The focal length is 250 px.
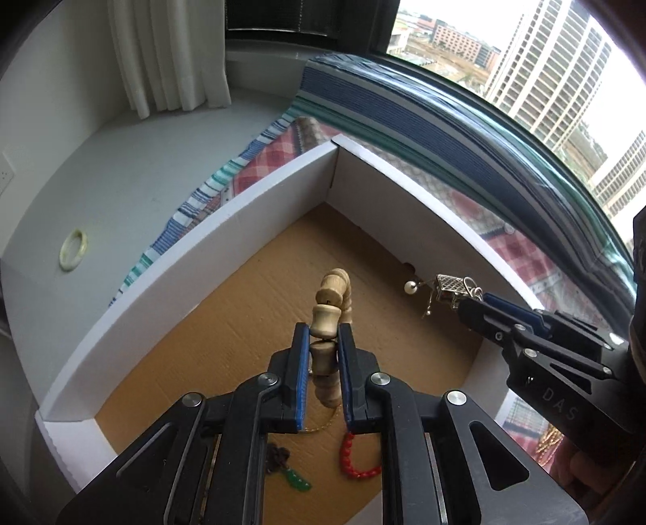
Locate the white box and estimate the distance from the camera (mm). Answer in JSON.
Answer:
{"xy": [226, 230], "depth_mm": 203}

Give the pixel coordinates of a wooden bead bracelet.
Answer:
(328,319)

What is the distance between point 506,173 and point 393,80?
245 millimetres

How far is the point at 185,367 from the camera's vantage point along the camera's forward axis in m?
0.22

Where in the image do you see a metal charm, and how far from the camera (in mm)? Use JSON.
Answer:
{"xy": [447, 288], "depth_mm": 147}

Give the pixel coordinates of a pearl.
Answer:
[409, 288]

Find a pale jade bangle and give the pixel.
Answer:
[73,249]

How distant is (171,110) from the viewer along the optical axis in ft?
1.38

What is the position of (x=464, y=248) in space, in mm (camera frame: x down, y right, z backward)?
(-18, 140, -214)

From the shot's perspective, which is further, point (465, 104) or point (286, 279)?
point (465, 104)

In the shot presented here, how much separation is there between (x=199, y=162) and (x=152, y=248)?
167 millimetres

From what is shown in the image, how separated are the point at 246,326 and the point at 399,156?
0.35 meters

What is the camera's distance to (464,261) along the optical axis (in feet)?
0.73

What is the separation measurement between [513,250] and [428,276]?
0.672 feet

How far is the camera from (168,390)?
8.06 inches

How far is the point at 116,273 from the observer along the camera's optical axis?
0.26 meters

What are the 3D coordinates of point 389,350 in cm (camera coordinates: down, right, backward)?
(8.9, 7.4, -25.1)

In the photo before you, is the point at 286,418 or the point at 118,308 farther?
the point at 118,308

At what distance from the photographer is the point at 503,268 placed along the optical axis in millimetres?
198

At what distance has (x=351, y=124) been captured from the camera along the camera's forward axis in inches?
15.36

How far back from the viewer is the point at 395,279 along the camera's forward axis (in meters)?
0.29

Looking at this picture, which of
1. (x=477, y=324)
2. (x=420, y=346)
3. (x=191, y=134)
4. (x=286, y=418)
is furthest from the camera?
(x=191, y=134)
